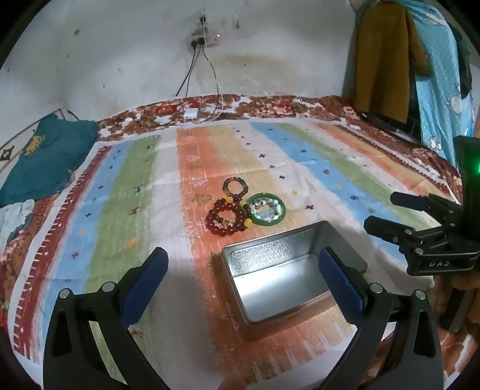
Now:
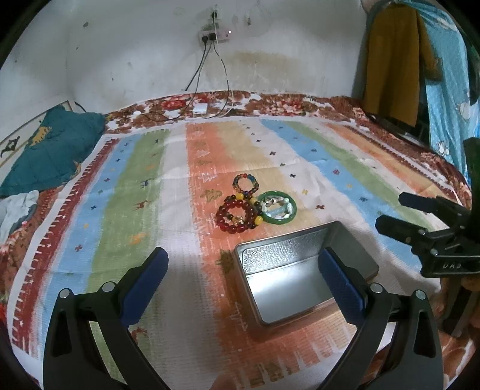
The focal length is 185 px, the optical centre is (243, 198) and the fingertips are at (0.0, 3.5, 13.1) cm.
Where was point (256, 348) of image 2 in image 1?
[248, 347]
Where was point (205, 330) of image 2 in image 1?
[198, 330]
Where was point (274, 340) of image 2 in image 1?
[265, 339]
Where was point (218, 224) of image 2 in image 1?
[209, 227]
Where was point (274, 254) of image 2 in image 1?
[262, 255]
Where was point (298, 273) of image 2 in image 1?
[288, 273]
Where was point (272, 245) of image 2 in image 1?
[260, 246]
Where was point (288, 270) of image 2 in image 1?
[278, 270]
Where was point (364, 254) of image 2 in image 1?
[353, 252]
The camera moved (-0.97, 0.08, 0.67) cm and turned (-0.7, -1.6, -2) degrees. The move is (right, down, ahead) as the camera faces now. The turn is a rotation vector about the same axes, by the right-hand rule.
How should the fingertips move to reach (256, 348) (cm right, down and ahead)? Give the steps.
In image 1: (248, 347)
Lens distortion: too large to triangulate
Depth by eye ≈ 14.7 cm
Right of the camera ≈ 1.4 cm
Down from the camera ≈ 15.9 cm
Offset = (right, down, depth) - fingertips = (1.4, 15.9, 14.7) - (0.0, 3.5, 13.1) = (1.4, 12.4, 1.6) cm
Between the fingers? no
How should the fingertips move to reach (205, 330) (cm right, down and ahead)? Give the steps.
In image 1: (198, 330)
Lens distortion: too large to triangulate
Depth by eye ≈ 16.3 cm
Right of the camera ≈ -4.2 cm
Down from the camera ≈ 14.6 cm
Offset = (right, down, depth) - fingertips = (-4.2, 14.6, 16.3) - (0.0, 3.5, 13.1) = (-4.2, 11.1, 3.2) cm
Between the fingers? no
